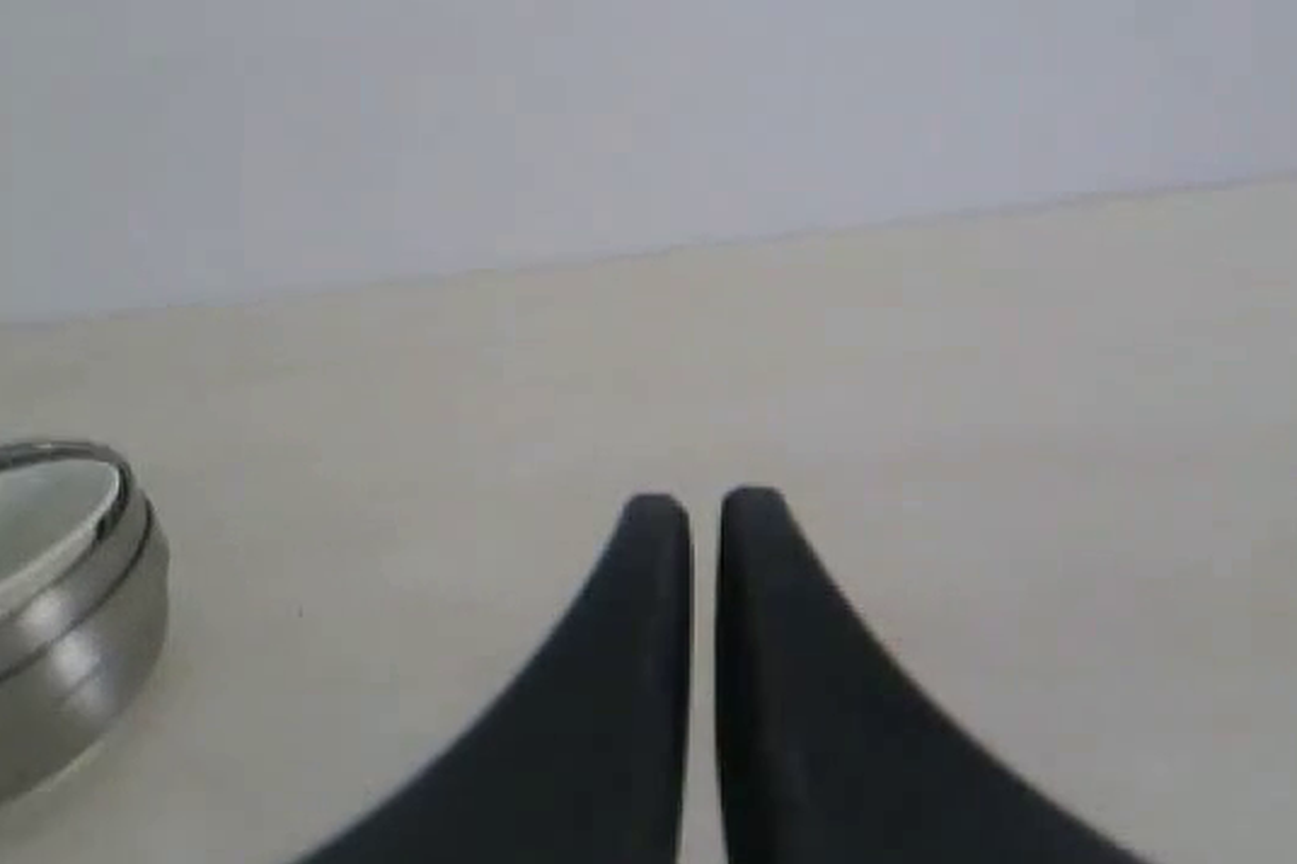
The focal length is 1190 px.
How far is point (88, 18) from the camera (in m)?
0.687
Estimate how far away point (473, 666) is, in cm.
42.0
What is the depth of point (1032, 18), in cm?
64.1
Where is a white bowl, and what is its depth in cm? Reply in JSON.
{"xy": [8, 514], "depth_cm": 44.2}
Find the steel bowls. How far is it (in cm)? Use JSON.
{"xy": [68, 657], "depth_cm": 37.9}
